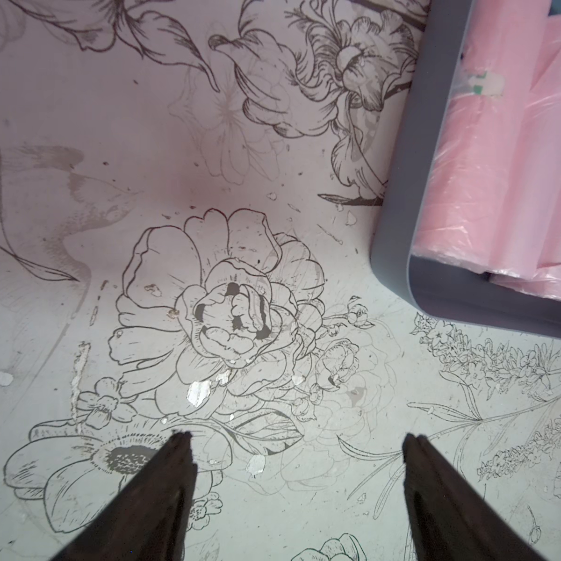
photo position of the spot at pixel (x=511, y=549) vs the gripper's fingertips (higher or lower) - lower
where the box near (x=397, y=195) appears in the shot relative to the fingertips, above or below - above
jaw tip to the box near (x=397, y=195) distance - 0.125 m
